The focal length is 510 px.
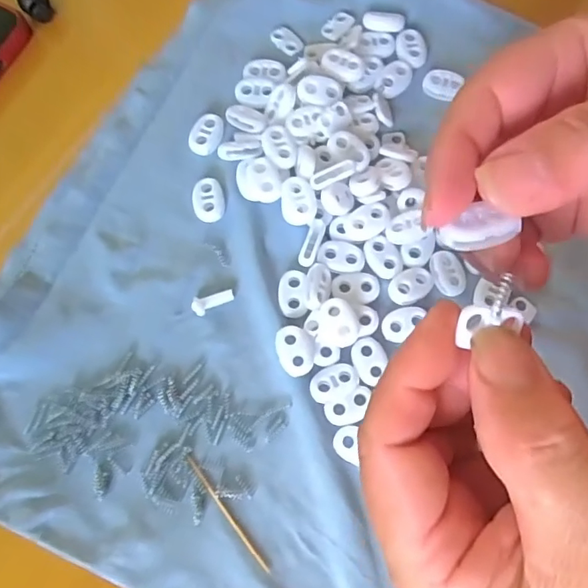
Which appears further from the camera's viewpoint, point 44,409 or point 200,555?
point 44,409

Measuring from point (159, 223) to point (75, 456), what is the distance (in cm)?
11.4

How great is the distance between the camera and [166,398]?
22.6cm

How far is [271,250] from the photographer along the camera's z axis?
0.806 ft

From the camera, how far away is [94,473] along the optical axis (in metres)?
0.219

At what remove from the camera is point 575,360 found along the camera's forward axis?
0.228 metres

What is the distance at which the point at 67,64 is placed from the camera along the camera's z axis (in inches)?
11.75

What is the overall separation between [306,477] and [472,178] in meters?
0.143

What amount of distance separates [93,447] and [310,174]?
0.157 metres

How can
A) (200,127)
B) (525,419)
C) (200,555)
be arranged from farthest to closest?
1. (200,127)
2. (200,555)
3. (525,419)

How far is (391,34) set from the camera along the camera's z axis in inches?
10.83

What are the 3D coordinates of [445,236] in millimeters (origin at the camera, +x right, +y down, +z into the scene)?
(43, -16, 142)

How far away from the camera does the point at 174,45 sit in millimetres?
284

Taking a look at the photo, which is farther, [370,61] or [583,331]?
[370,61]

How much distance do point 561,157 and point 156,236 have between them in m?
0.182

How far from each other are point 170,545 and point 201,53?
0.245m

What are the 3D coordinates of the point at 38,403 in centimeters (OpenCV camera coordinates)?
(-11.4, 4.9, 22.9)

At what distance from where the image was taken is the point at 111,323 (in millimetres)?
239

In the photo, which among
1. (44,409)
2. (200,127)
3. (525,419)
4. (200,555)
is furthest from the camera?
(200,127)

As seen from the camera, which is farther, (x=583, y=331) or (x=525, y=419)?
(x=583, y=331)

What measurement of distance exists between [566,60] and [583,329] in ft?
0.432

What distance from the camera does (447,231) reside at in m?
0.142

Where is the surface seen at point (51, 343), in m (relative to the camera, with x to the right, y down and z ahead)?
(-0.110, 0.023, 0.235)
